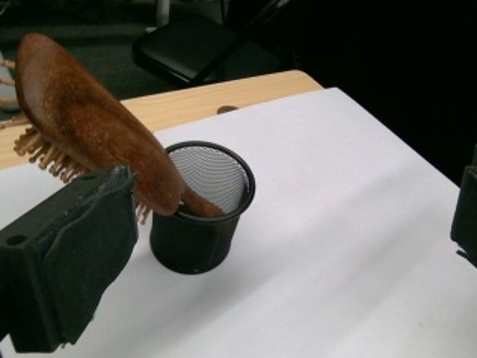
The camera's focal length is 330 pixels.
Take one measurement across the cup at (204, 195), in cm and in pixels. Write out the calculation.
Physical size ~ 12.7 cm
Edges: (189, 274), (215, 146)
Size in the image = sqrt((215 - 189)**2 + (274 - 146)**2) = 131 px
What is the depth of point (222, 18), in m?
2.031
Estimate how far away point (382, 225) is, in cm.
44.3
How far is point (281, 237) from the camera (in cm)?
38.1
